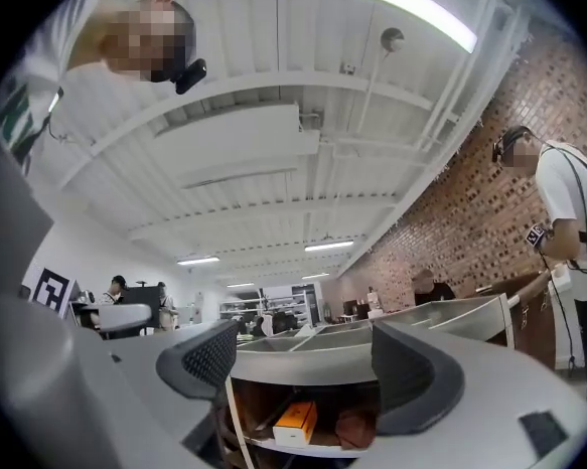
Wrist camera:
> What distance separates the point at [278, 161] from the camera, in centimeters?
159.4 centimeters
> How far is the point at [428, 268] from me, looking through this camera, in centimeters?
191.4 centimeters
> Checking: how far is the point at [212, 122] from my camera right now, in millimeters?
1089 millimeters
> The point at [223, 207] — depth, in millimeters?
2582 millimeters
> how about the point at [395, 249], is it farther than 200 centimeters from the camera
Yes
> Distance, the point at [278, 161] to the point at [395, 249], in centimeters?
289.6 centimeters
